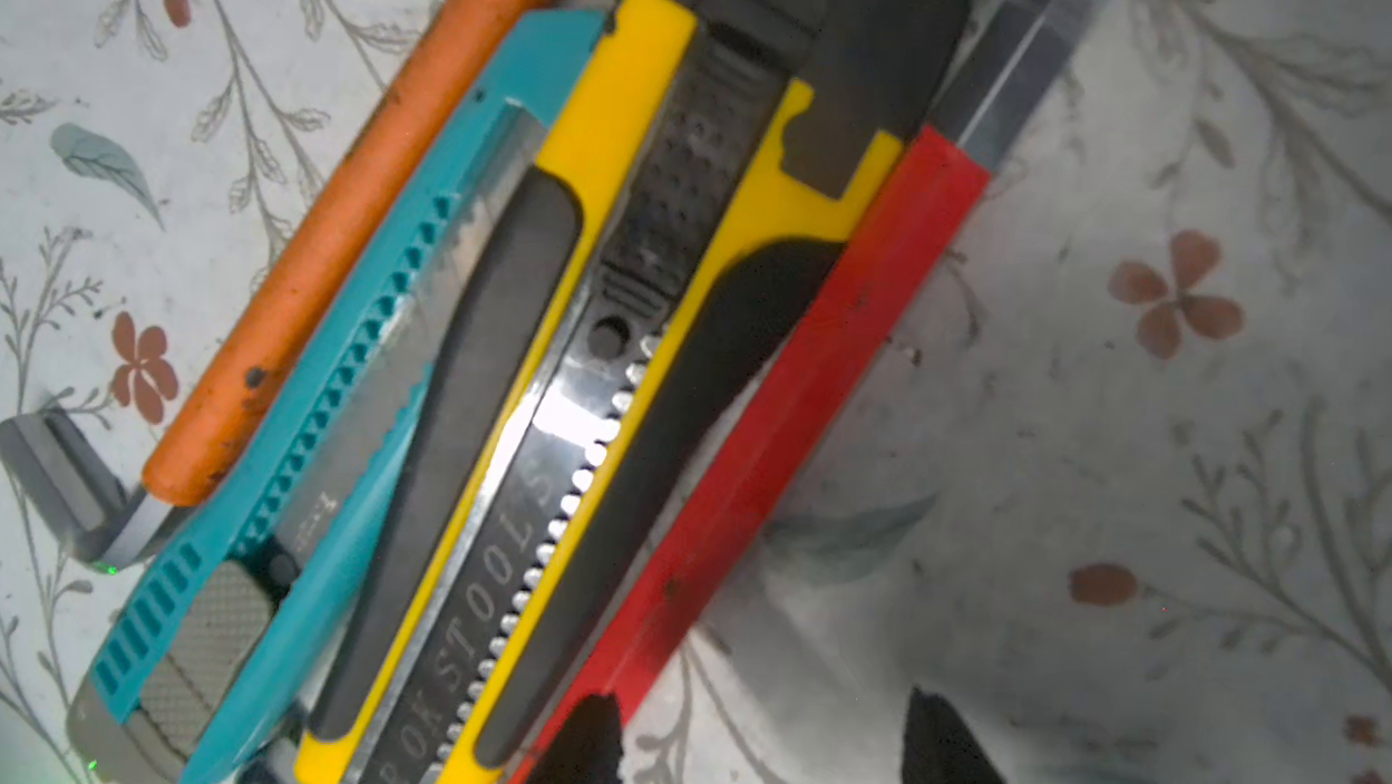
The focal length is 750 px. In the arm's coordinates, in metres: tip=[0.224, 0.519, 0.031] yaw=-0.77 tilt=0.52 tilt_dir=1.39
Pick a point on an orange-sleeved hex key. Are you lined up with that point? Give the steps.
Orange-sleeved hex key: pixel (475, 61)
Going straight down, the gripper lands at: (791, 669)
Offset right in the image ≈ -0.044 m
Offset up in the image ≈ 0.084 m
Image right, in the arm's axes = (cos(yaw), sin(yaw)) = (cos(-0.77), sin(-0.77)) = (0.718, -0.696)
Image up, in the arm's axes = (-sin(yaw), cos(yaw)) = (0.696, 0.718)
Move = offset right · image right + offset up · image up = -0.044 · (0.718, -0.696) + 0.084 · (0.696, 0.718) = (0.027, 0.091) m
New position = tip + move = (0.224, 0.519) + (0.027, 0.091) = (0.251, 0.610) m
Length of the move = √(0.027² + 0.091²) = 0.095 m
Lined up (within 0.02 m)? 0.095 ≥ 0.02, so no
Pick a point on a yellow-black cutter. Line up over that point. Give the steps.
Yellow-black cutter: pixel (614, 305)
Going straight down, the gripper lands at: (791, 669)
Offset right in the image ≈ -0.018 m
Offset up in the image ≈ 0.051 m
Image right, in the arm's axes = (cos(yaw), sin(yaw)) = (cos(-0.77), sin(-0.77)) = (0.718, -0.696)
Image up, in the arm's axes = (-sin(yaw), cos(yaw)) = (0.696, 0.718)
Move = offset right · image right + offset up · image up = -0.018 · (0.718, -0.696) + 0.051 · (0.696, 0.718) = (0.023, 0.049) m
New position = tip + move = (0.224, 0.519) + (0.023, 0.049) = (0.247, 0.568) m
Length of the move = √(0.023² + 0.049²) = 0.054 m
Lined up already (within 0.02 m)? 0.054 ≥ 0.02, so no
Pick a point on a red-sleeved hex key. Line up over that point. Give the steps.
Red-sleeved hex key: pixel (776, 399)
Going straight down, the gripper lands at: (791, 669)
Offset right in the image ≈ 0.001 m
Offset up in the image ≈ 0.040 m
Image right, in the arm's axes = (cos(yaw), sin(yaw)) = (cos(-0.77), sin(-0.77)) = (0.718, -0.696)
Image up, in the arm's axes = (-sin(yaw), cos(yaw)) = (0.696, 0.718)
Move = offset right · image right + offset up · image up = 0.001 · (0.718, -0.696) + 0.040 · (0.696, 0.718) = (0.029, 0.028) m
New position = tip + move = (0.224, 0.519) + (0.029, 0.028) = (0.253, 0.547) m
Length of the move = √(0.029² + 0.028²) = 0.040 m
Lined up already (within 0.02 m)? 0.040 ≥ 0.02, so no
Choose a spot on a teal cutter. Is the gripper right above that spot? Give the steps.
Teal cutter: pixel (358, 374)
Going straight down, the gripper lands at: (791, 669)
Offset right in the image ≈ -0.069 m
Offset up in the image ≈ 0.041 m
Image right, in the arm's axes = (cos(yaw), sin(yaw)) = (cos(-0.77), sin(-0.77)) = (0.718, -0.696)
Image up, in the arm's axes = (-sin(yaw), cos(yaw)) = (0.696, 0.718)
Move = offset right · image right + offset up · image up = -0.069 · (0.718, -0.696) + 0.041 · (0.696, 0.718) = (-0.021, 0.077) m
New position = tip + move = (0.224, 0.519) + (-0.021, 0.077) = (0.203, 0.596) m
Length of the move = √((-0.021)² + 0.077²) = 0.080 m
Lined up (within 0.02 m)? 0.080 ≥ 0.02, so no
